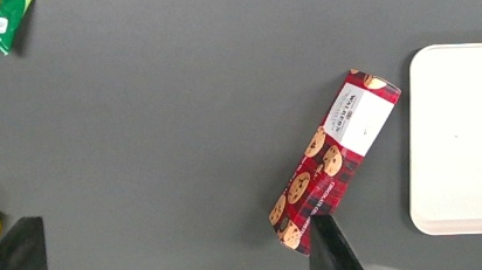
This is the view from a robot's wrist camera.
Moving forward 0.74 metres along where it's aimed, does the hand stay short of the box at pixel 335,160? no
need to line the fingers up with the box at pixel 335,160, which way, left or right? I'd say right.
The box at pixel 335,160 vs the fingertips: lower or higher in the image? The box at pixel 335,160 is higher in the image.
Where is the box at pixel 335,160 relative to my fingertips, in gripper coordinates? You'd move 0.166 metres to the right, 0.114 metres down and 0.357 metres forward.
